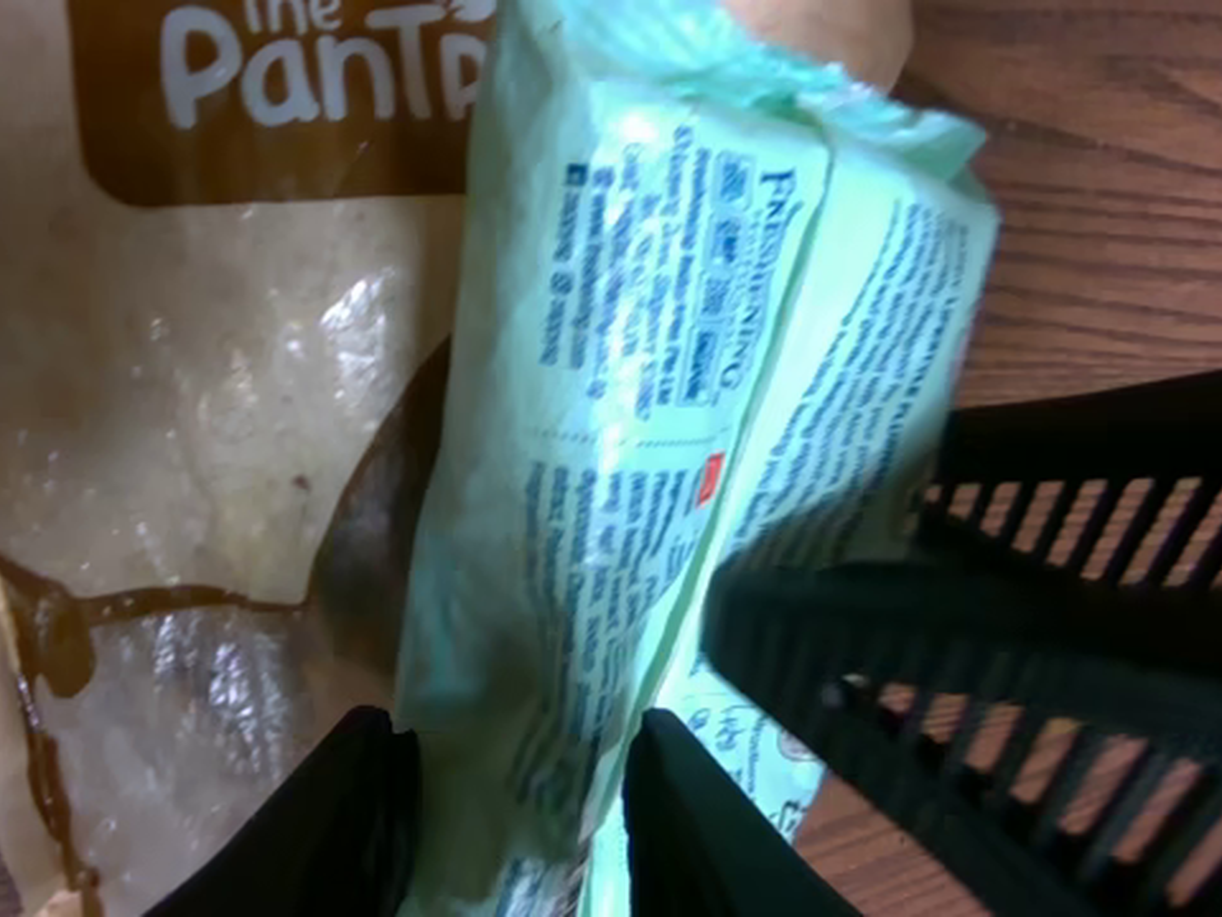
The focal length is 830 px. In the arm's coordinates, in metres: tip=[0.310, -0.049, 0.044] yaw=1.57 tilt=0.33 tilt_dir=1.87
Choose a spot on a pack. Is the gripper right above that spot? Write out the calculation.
Pack: pixel (673, 383)
Going straight down, the gripper lands at: (490, 753)
Offset right in the picture ~ 0.018 m
Offset up in the picture ~ 0.043 m
Picture right, in the arm's axes = (cos(yaw), sin(yaw)) = (cos(1.57), sin(1.57)) = (0.001, 1.000)
Picture up, in the arm's axes = (-sin(yaw), cos(yaw)) = (-1.000, 0.001)
Move = offset right * picture right + offset up * picture up = 0.018 * (0.001, 1.000) + 0.043 * (-1.000, 0.001) = (-0.043, 0.018) m
Goal = tip + move = (0.310, -0.049) + (-0.043, 0.018) = (0.267, -0.031) m
Distance to move = sqrt((-0.043)**2 + 0.018**2) = 0.047 m
Lined up (within 0.02 m)? 0.047 >= 0.02, so no
